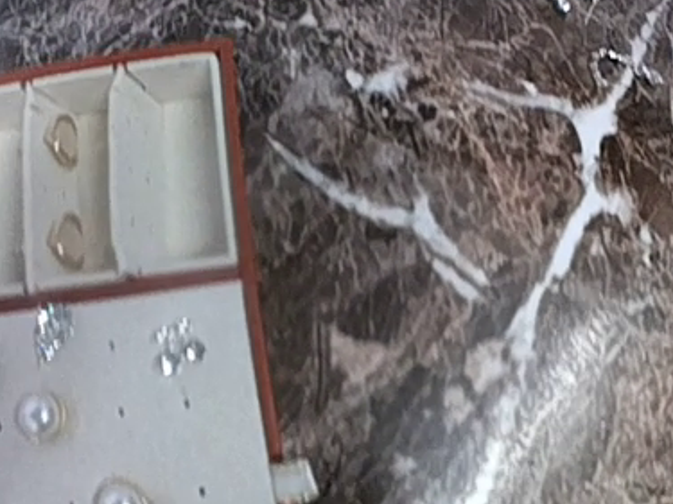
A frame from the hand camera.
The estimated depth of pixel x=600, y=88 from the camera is 18.4 centimetres.
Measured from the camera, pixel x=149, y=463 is 11.8 centimetres away.
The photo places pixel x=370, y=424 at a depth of 14.9 centimetres.
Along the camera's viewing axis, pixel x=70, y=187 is 14.0 centimetres out.
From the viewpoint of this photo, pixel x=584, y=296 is 16.4 centimetres away.
